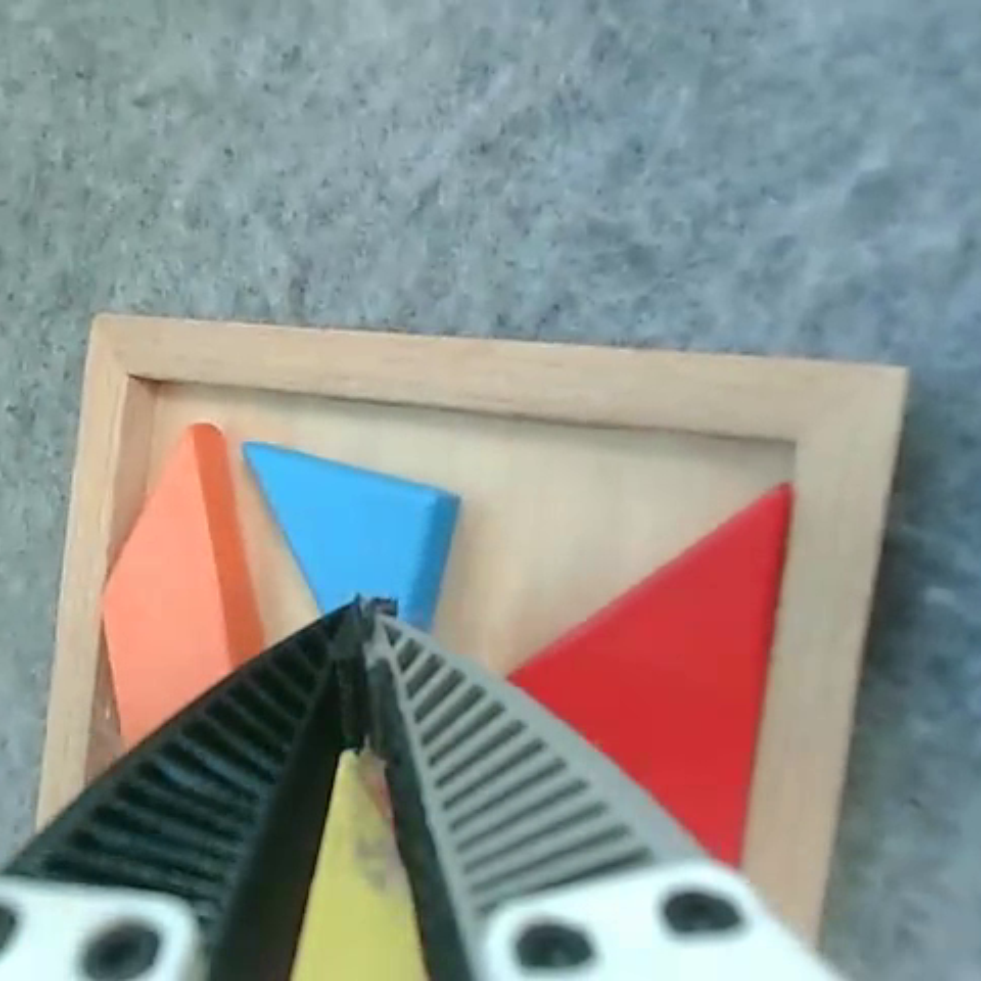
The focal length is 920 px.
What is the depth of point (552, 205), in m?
0.128
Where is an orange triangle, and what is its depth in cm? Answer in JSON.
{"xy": [182, 624], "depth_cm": 14.5}
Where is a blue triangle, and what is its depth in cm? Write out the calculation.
Position in the image: (370, 532)
Edge pixels: (319, 604), (355, 466)
Size in pixels = √((355 − 319)² + (604 − 466)²) = 143 px
Physical size ≈ 2.1 cm
Distance from the camera = focal length × physical size / size in pixels = 920 × 2.1 / 143 = 13.5 cm
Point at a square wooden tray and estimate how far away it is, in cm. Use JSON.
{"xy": [591, 458], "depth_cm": 12.3}
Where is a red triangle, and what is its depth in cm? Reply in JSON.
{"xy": [657, 679], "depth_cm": 11.2}
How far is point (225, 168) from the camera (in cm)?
15.4
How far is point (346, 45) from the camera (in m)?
0.144
